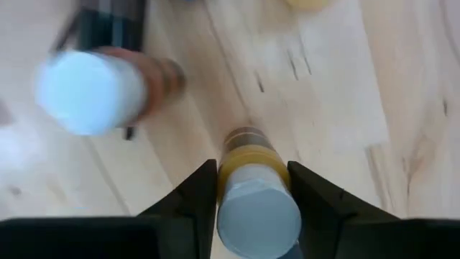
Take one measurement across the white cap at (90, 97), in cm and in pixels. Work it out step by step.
Real span ≈ 2.6 cm
Edges: (87, 134), (95, 53)
Apparent span = √((95 − 87)² + (134 − 53)²) = 81 px
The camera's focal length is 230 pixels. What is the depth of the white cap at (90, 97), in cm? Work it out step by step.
Depth = focal length × real span ÷ apparent span = 230 × 2.6 ÷ 81 = 7.4 cm
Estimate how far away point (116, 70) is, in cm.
7.3
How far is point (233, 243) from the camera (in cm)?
7.4
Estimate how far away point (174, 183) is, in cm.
19.0
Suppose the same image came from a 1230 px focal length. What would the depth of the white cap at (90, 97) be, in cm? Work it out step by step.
Depth = focal length × real span ÷ apparent span = 1230 × 2.6 ÷ 81 = 39.5 cm
